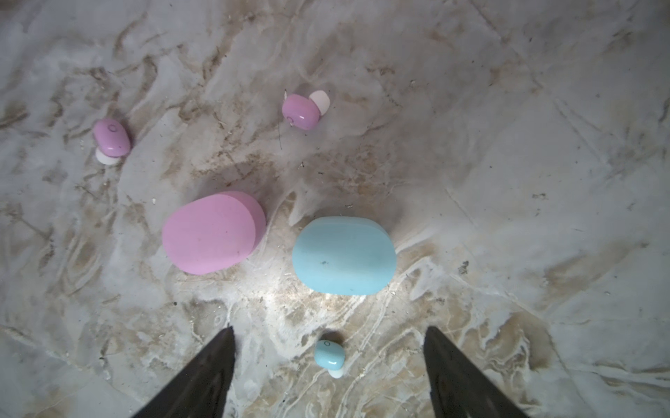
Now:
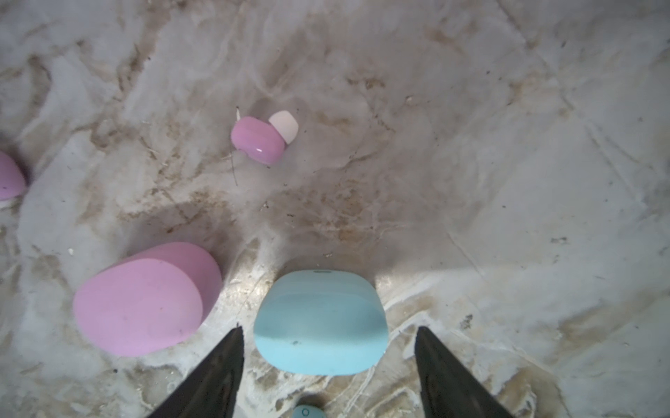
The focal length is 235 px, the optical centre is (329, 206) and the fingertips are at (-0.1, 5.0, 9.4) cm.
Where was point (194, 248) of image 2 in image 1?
[247, 196]
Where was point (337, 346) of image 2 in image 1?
[356, 269]
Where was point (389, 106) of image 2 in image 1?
[398, 88]
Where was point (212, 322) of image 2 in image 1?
[255, 261]
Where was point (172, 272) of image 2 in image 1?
[236, 204]
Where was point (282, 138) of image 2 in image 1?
[318, 109]
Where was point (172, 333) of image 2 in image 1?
[231, 253]
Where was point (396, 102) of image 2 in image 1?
[403, 84]
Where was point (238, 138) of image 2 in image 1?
[287, 108]
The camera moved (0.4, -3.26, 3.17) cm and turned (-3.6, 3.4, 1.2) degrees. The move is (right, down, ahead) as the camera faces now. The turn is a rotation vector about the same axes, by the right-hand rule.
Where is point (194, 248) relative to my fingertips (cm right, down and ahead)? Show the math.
Same point in image 1: (247, 196)
Lens distortion: small
Without the rotation = (247, 196) rotated by (3.6, -3.4, -1.2) degrees = (230, 183)
Parallax in y = 183 − 248 = -65 px
Pixels from centre = 183 − 206 = -23 px
Depth = (focal length × move down − pixels from centre × move ahead) ÷ parallax = (235 × (-3.26) − (-23) × 3.17) ÷ (-65) = (-766.1 − (-72.91)) ÷ (-65) = -693.19 ÷ (-65) = 10.7 cm
Right of the camera = (x − centre x) × depth ÷ focal length = (194 − 329) × 10.7 ÷ 235 = -6.1 cm
Down from the camera = (y − centre y) × depth ÷ focal length = (248 − 206) × 10.7 ÷ 235 = 1.9 cm
From the fingertips = (right, down, depth) − fingertips = (-6.1, 1.9, 10.7) − (-0.1, 5.0, 9.4) = (-6.0, -3.1, 1.3) cm
Would the fingertips close on that exact spot? no
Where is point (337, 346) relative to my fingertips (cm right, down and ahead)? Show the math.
Same point in image 1: (356, 269)
Lens distortion: small
Without the rotation = (356, 269) rotated by (3.6, -3.4, -1.2) degrees = (343, 253)
Parallax in y = 253 − 346 = -93 px
Pixels from centre = 253 − 206 = 47 px
Depth = (focal length × move down − pixels from centre × move ahead) ÷ parallax = (235 × (-3.26) − 47 × 3.17) ÷ (-93) = (-766.1 − 148.99) ÷ (-93) = -915.09 ÷ (-93) = 9.8 cm
Right of the camera ≈ 0.3 cm
Down from the camera ≈ 5.5 cm
From the fingertips = (right, down, depth) − fingertips = (0.3, 5.5, 9.8) − (-0.1, 5.0, 9.4) = (0.4, 0.5, 0.4) cm
Would the fingertips close on that exact spot? yes
